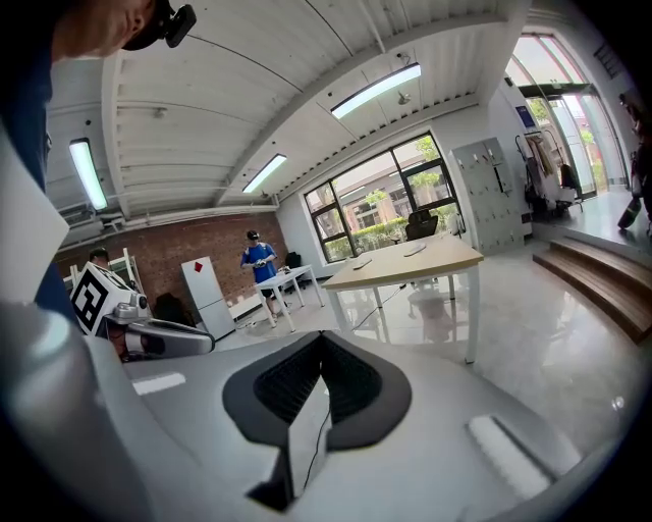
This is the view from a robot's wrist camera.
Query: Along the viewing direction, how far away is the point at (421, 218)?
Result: Roughly 1.77 meters.
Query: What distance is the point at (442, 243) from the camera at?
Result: Roughly 1.00 meters.
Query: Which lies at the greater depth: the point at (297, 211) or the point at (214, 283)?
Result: The point at (297, 211).
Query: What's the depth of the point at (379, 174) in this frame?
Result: Roughly 3.18 meters.
